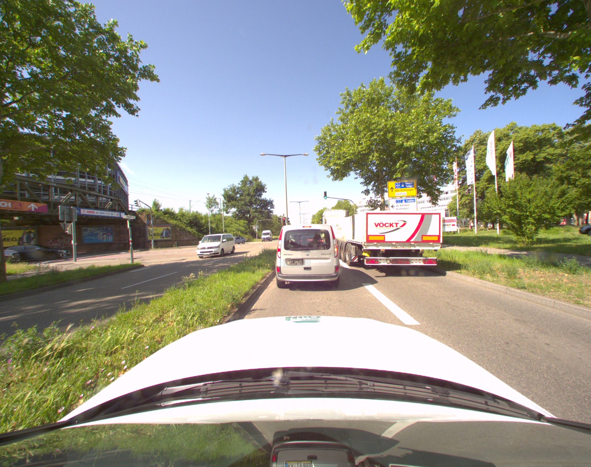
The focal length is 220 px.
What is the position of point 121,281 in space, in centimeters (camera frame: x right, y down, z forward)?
(-709, 195, 881)

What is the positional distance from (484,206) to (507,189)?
1.98m

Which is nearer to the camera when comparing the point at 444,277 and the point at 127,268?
the point at 444,277

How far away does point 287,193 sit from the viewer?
972 inches

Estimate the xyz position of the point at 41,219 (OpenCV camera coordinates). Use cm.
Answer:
(-3460, -173, 2965)

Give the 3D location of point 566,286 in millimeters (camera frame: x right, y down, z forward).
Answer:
(5957, 1202, 4937)

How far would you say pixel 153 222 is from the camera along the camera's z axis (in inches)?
1544

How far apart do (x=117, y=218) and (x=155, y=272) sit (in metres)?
33.2

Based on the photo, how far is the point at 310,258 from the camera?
5832mm

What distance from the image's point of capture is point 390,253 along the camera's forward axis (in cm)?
967

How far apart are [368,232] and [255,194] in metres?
70.9

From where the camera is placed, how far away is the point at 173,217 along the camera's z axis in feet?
145

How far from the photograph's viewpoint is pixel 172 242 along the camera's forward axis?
40.6 m

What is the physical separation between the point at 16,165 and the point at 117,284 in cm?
775

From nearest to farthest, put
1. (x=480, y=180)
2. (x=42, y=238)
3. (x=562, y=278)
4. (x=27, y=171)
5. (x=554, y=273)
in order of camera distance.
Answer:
(x=562, y=278) → (x=554, y=273) → (x=27, y=171) → (x=42, y=238) → (x=480, y=180)

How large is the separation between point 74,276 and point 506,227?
83.2 feet

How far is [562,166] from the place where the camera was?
1756cm

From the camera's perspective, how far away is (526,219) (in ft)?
49.0

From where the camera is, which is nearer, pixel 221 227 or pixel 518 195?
pixel 518 195

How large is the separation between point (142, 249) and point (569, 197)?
4321 centimetres

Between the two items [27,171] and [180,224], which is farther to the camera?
[180,224]

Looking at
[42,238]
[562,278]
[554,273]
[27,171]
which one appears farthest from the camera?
[42,238]

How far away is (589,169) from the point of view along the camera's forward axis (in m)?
15.5
